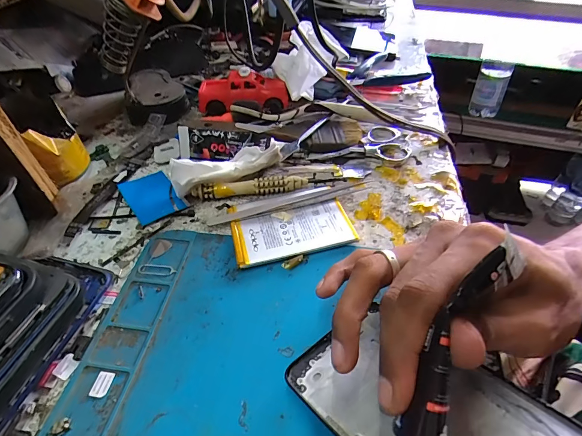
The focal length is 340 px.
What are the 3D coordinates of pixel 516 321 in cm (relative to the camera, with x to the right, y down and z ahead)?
(9.0, 4.2, 13.4)

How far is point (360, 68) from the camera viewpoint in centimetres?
40.9

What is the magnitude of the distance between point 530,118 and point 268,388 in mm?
1168

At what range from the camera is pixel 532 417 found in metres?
0.140

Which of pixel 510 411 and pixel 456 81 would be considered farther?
pixel 456 81

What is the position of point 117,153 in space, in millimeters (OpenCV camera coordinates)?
(-167, -63, 323)

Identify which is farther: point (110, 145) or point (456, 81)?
point (456, 81)

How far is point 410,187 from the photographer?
11.13 inches

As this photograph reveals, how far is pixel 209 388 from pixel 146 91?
32.1cm

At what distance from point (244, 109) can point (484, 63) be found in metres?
0.930

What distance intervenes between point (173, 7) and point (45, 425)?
0.372 meters

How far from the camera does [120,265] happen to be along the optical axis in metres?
0.235

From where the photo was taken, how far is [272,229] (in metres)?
0.246

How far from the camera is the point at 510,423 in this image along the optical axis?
0.138 metres

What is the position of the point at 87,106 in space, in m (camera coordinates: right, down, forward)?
(-0.238, -0.130, 0.392)

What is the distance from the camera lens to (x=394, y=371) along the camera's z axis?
0.396 ft

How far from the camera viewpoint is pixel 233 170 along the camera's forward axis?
0.271m

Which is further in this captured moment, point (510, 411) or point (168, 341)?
point (168, 341)

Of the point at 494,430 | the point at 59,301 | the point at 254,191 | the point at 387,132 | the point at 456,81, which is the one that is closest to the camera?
the point at 494,430

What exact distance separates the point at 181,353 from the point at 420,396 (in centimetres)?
13.0

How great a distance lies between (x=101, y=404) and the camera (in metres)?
0.172

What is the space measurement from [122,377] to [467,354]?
0.558 feet

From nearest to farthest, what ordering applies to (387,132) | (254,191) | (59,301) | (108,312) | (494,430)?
(494,430) < (59,301) < (108,312) < (254,191) < (387,132)
